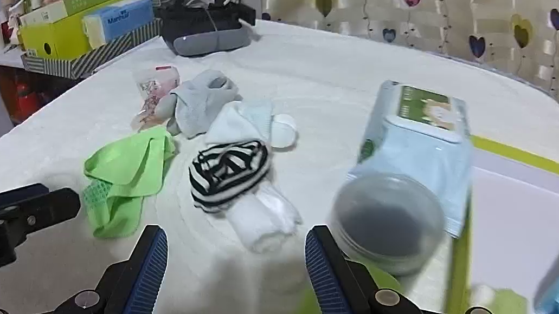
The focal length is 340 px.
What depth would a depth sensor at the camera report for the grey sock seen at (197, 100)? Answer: 32.5 centimeters
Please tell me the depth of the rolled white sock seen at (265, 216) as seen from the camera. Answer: 22.5 centimeters
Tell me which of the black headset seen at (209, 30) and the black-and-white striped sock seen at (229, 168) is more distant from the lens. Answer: the black headset
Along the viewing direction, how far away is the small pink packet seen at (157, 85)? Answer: 34.4 centimeters
